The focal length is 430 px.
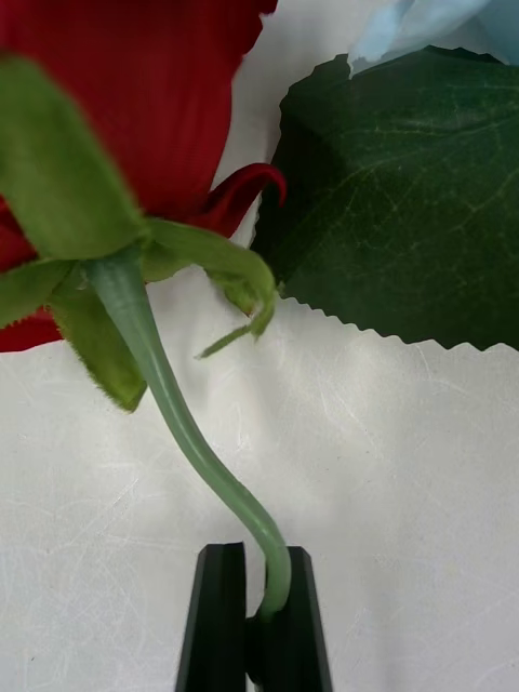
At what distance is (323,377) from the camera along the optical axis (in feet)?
0.382

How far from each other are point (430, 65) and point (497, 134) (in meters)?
0.024

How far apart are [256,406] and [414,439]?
0.045m

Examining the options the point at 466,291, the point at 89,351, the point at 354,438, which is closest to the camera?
the point at 466,291

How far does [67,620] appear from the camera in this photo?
133mm

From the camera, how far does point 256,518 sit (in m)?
0.098

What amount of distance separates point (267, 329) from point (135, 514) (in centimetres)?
6.8

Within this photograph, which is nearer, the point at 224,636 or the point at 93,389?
the point at 224,636

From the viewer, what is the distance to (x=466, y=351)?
0.374 feet

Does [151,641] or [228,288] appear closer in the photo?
[228,288]

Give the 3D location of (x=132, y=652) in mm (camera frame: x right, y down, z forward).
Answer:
(-40, 98, 134)

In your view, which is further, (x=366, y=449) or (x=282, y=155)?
(x=366, y=449)

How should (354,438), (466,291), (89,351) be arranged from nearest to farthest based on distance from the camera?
(466,291), (89,351), (354,438)

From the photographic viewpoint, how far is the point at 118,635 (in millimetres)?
133

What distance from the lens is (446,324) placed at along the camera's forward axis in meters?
0.075

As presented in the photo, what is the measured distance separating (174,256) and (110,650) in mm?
127

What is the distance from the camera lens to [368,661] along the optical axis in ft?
0.431

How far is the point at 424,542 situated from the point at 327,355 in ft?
0.209

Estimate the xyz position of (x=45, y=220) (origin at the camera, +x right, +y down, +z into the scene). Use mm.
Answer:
(-36, -21, 71)

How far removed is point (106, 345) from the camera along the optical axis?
96 mm

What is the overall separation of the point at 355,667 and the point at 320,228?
134 mm

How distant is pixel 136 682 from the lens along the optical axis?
0.445ft

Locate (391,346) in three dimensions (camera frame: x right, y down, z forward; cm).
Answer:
(3.6, 0.0, 11.4)
